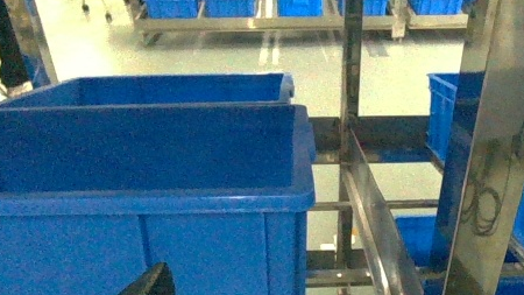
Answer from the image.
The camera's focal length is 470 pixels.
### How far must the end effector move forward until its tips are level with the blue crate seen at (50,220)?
about 22.7 centimetres

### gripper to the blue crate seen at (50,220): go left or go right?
left

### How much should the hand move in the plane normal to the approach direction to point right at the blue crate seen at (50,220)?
left: 23.0 centimetres and down: 16.1 centimetres

